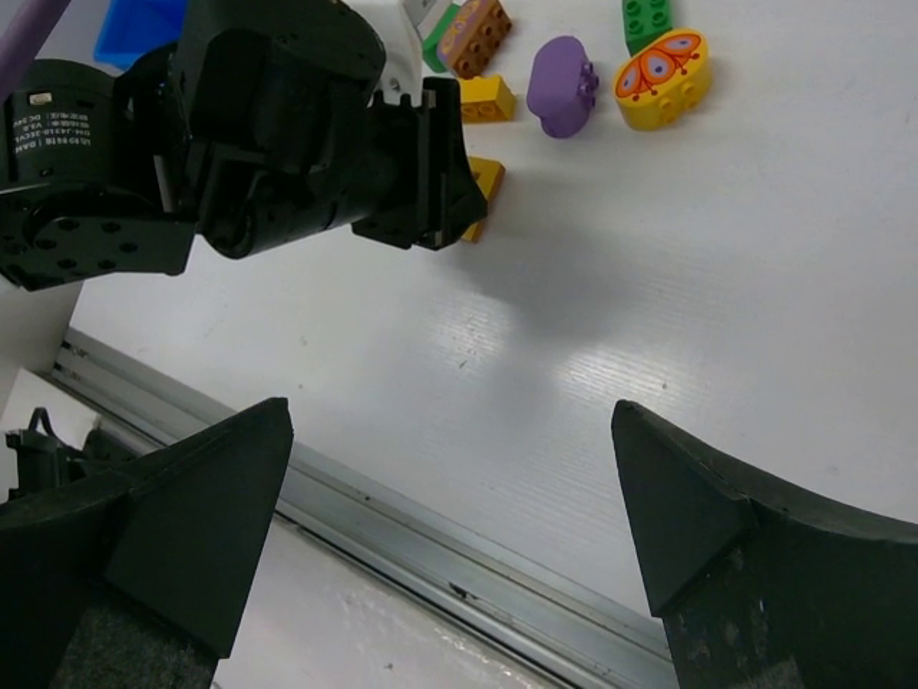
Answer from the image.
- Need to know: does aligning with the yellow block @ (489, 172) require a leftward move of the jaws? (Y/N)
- N.
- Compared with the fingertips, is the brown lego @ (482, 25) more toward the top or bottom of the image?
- The brown lego @ (482, 25) is closer to the top edge than the fingertips.
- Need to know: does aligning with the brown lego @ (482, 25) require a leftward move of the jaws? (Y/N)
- N.
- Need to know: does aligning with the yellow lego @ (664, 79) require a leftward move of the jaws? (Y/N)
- N.
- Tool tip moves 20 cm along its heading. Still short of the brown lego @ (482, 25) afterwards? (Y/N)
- Y.
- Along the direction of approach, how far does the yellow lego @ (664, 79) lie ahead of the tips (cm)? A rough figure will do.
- The fingertips would come level with the yellow lego @ (664, 79) after a forward move of 28 cm.
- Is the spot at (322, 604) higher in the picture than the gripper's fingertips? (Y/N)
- N.
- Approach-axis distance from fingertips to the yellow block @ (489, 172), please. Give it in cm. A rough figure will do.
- The yellow block @ (489, 172) lies ahead of the gripper tips, along the gripper axis, by 30 cm.
